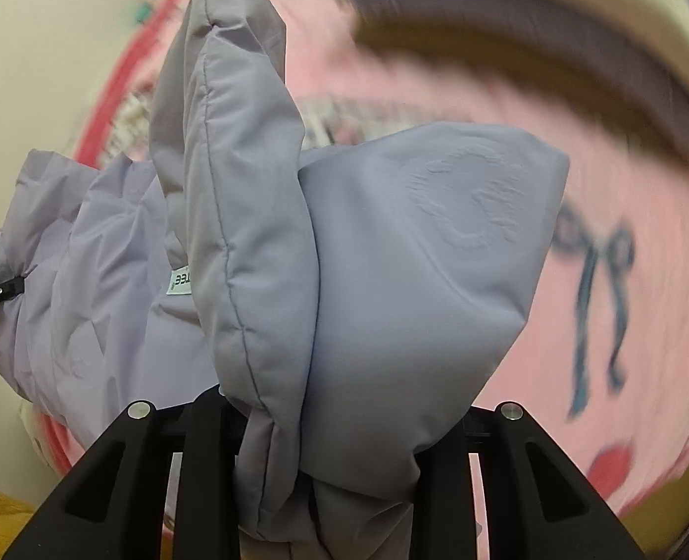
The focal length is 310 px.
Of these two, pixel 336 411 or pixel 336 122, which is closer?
pixel 336 411

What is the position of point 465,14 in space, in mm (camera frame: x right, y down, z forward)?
(135, -274, 211)

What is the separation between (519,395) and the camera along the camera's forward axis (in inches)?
8.28

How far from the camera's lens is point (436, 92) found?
31.4cm

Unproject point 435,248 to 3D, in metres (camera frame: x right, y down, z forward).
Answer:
(0.021, -0.007, 0.067)

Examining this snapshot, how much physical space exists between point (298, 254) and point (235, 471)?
0.055 metres

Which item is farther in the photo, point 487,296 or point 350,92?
point 350,92

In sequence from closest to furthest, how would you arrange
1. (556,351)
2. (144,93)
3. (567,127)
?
(556,351) < (567,127) < (144,93)

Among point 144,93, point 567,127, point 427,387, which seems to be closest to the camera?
point 427,387

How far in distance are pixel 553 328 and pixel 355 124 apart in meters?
0.276

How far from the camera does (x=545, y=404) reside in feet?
0.667

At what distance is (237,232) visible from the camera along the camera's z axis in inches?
2.50

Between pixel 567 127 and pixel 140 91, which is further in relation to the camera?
pixel 140 91

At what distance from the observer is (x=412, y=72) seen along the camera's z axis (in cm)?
32.8

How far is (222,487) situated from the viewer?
0.160 feet

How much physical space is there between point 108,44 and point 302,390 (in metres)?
1.426

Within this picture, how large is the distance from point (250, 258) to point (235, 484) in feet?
0.181

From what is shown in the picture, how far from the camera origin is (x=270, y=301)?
63mm

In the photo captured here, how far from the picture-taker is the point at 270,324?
0.203 ft

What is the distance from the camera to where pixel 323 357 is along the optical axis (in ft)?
0.215

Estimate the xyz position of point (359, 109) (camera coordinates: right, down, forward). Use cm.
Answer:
(2.0, -19.6, 31.6)

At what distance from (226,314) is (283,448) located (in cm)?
3.4
